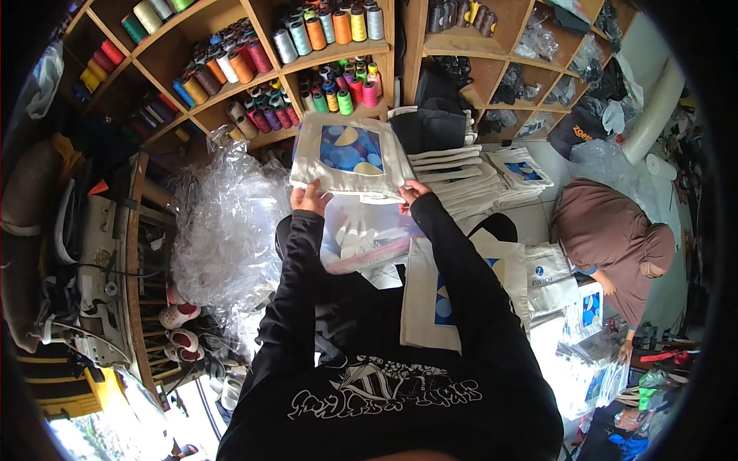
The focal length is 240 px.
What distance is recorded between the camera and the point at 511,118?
0.985 metres

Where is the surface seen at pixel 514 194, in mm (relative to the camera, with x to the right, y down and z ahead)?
(728, -172, 895)

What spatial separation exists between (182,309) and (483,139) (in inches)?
68.26

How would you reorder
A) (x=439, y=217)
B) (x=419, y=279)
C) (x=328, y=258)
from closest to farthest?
(x=439, y=217) < (x=419, y=279) < (x=328, y=258)

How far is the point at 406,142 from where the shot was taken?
81.5 centimetres

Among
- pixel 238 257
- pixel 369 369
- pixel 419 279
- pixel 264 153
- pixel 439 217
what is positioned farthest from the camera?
pixel 264 153

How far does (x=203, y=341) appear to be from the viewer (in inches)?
34.42

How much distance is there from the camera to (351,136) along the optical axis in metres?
0.546

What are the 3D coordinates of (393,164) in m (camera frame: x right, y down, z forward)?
(0.089, -0.160, 0.534)

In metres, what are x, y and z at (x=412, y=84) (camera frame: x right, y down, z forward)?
(0.208, -0.538, 0.720)

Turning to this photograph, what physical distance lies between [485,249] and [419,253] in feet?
0.516

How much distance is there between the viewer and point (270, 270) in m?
0.665

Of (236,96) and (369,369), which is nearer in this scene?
(369,369)

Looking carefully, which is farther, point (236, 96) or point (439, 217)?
point (236, 96)

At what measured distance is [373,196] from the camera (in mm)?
489

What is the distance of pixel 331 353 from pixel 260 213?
520 millimetres

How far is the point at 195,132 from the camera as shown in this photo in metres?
0.909

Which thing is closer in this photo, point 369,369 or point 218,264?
point 369,369

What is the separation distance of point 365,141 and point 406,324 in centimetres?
42.2

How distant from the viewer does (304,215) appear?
1.421ft

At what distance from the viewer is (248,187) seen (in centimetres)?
74.0

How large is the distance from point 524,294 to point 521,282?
0.100ft

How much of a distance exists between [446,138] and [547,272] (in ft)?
2.030
